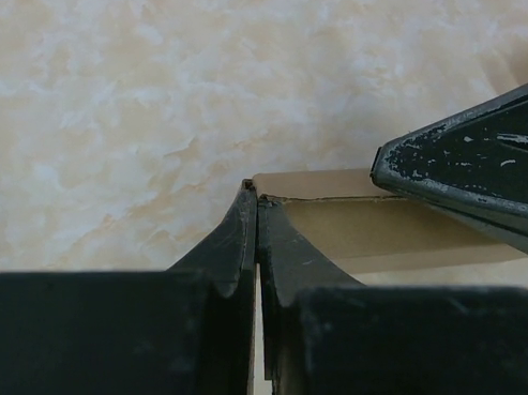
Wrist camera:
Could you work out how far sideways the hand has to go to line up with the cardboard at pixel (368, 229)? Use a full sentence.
To be in line with the cardboard at pixel (368, 229), the fingertips should slide 4.1 cm to the right.
